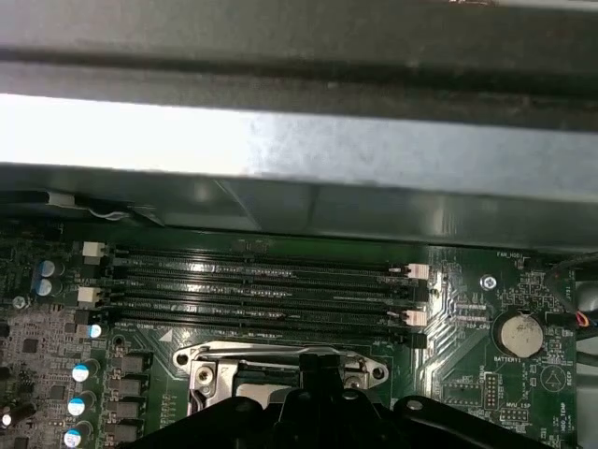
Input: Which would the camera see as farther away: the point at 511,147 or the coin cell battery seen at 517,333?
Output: the coin cell battery seen at 517,333
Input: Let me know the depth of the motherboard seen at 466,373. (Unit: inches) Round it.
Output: 7 inches
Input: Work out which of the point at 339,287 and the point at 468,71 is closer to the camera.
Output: the point at 468,71
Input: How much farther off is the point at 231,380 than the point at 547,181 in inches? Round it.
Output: 5 inches
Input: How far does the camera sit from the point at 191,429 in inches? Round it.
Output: 4 inches
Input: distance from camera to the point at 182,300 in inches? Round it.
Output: 7 inches
